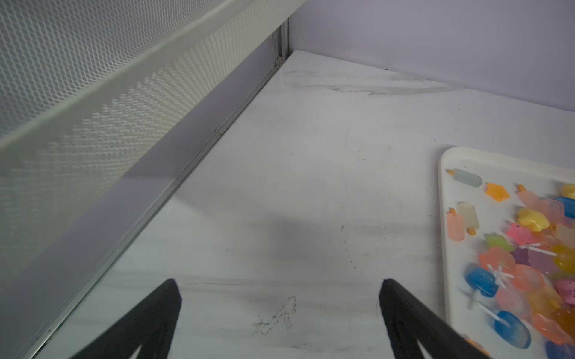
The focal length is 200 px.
Prompt: the depth at the spot at pixel (x=301, y=131)? Reply in plain English.
Response: Around 307 mm.

Prompt: Checking: how far is the spot at pixel (x=254, y=323) from my camera right now? Reply in plain English.
Response: Somewhere near 183 mm.

Prompt: Would the spot at pixel (x=331, y=337) be more than 300 mm from the camera in this shot?
Response: no

Prompt: Distance from camera to the spot at pixel (x=163, y=226): does it exceed 100 mm?
Response: yes

Prompt: Would you say the spot at pixel (x=522, y=58) or the spot at pixel (x=482, y=232) is farther from the camera? Reply in plain English.
Response: The spot at pixel (x=522, y=58) is the farther one.

Prompt: What is the distance between the camera and the spot at pixel (x=478, y=201)? Reply in plain English.
Response: Looks like 226 mm.

